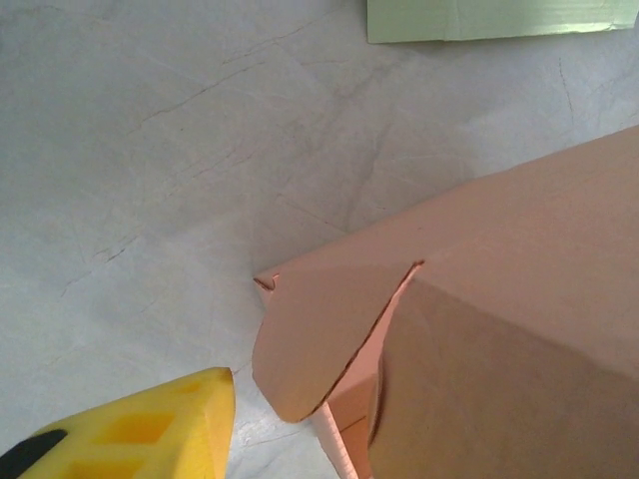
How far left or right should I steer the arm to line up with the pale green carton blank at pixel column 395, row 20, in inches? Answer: Right: 1.7 in
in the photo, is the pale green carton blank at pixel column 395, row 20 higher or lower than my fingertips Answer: Higher
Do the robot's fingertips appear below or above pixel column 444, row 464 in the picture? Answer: Above
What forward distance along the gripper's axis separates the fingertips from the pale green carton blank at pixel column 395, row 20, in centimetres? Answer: About 17.2 cm
